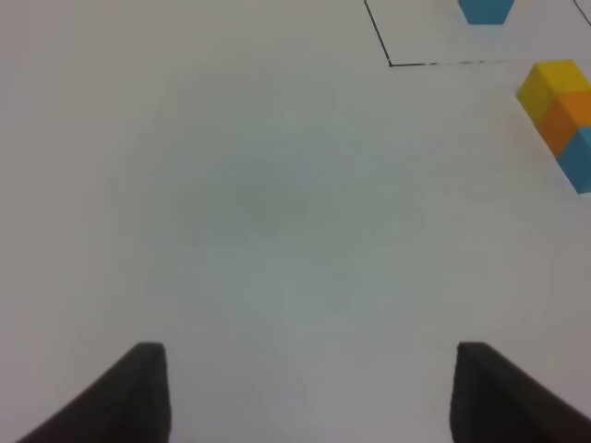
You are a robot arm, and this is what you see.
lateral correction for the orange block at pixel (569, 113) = right
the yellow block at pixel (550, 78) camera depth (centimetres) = 47.6
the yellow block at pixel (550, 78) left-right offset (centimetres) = 20.9 right
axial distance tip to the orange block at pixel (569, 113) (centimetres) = 35.3
